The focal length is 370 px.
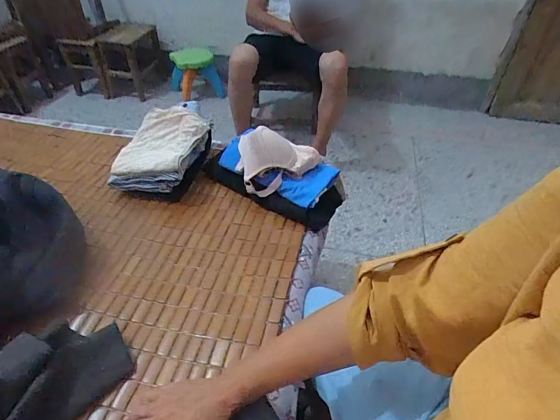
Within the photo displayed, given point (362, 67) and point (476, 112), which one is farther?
point (476, 112)

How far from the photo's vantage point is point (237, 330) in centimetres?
55.5

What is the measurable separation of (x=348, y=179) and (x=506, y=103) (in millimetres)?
1245

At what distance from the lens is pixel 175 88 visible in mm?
2178

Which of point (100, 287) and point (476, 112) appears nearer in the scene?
point (100, 287)

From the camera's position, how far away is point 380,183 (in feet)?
5.35

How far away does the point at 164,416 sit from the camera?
0.42 meters

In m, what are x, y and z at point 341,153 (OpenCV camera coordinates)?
(0.282, -0.264, 1.692)

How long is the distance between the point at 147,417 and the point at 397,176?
149.0cm

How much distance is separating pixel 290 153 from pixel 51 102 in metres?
1.82

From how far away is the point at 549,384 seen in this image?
0.18 m

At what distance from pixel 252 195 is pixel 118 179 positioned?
0.940 ft

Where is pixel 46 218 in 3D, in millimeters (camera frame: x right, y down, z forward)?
(-407, 15, 637)

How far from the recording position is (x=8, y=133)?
3.151 ft

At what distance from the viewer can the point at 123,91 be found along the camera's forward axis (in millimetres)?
2099

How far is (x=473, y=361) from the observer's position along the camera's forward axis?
23.8cm

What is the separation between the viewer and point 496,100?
220.0cm

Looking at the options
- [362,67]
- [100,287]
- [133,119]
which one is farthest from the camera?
[133,119]

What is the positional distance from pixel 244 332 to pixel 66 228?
1.240 feet

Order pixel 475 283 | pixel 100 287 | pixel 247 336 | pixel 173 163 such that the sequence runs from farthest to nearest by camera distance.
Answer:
pixel 173 163
pixel 100 287
pixel 247 336
pixel 475 283

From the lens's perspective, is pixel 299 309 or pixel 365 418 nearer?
pixel 365 418

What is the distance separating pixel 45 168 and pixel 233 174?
477 mm

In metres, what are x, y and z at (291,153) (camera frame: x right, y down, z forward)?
(0.024, -0.121, 0.778)
